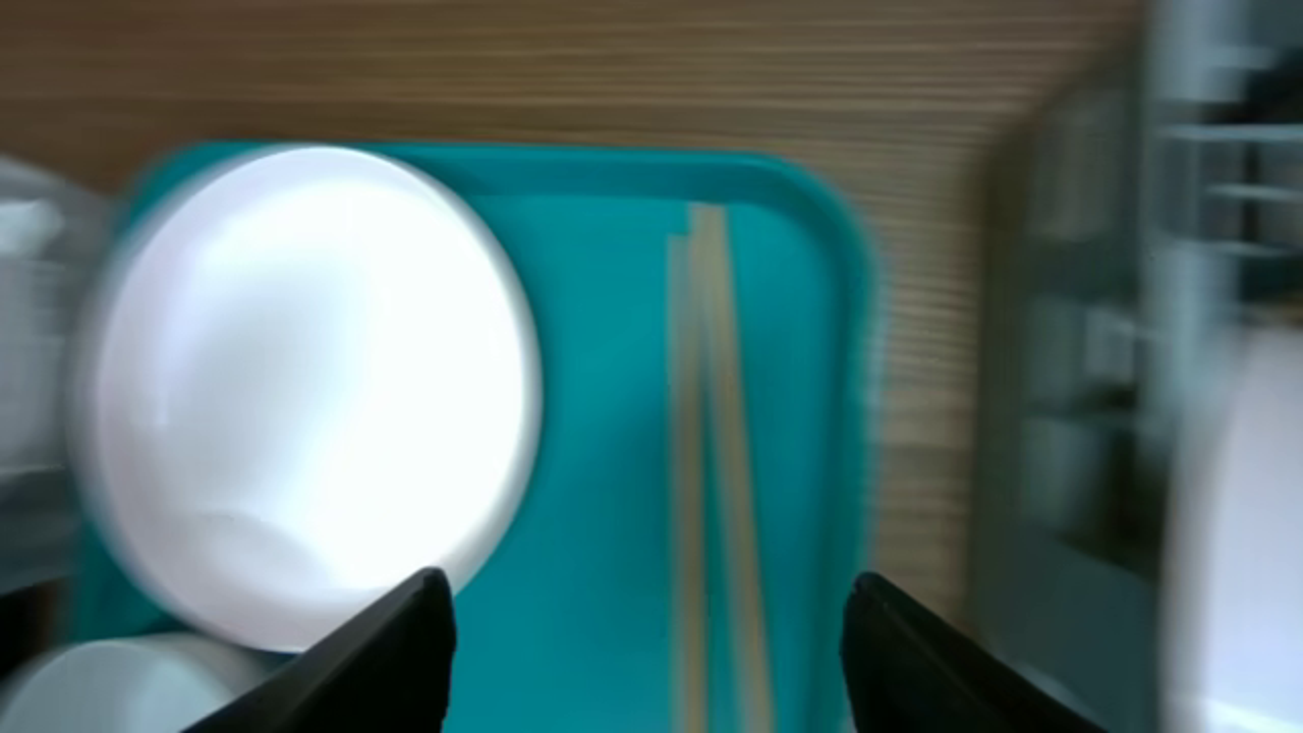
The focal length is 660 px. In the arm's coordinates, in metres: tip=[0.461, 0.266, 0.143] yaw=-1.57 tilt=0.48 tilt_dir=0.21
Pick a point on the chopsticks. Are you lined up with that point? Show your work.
Chopsticks: pixel (729, 448)
Going straight down, the gripper lands at: (690, 477)
Offset right in the picture ~ 0.014 m
Offset up in the picture ~ 0.011 m
Picture right, in the arm's axes = (cos(yaw), sin(yaw)) = (cos(-1.57), sin(-1.57)) = (0.001, -1.000)
Picture up, in the arm's axes = (-sin(yaw), cos(yaw)) = (1.000, 0.001)
Move = offset right * picture right + offset up * picture up = 0.014 * (0.001, -1.000) + 0.011 * (1.000, 0.001) = (0.011, -0.014) m
New position = tip + move = (0.461, 0.266) + (0.011, -0.014) = (0.472, 0.252) m
Distance to move = sqrt(0.011**2 + (-0.014)**2) = 0.018 m
Lined up (within 0.02 m)? 0.018 < 0.02, so yes
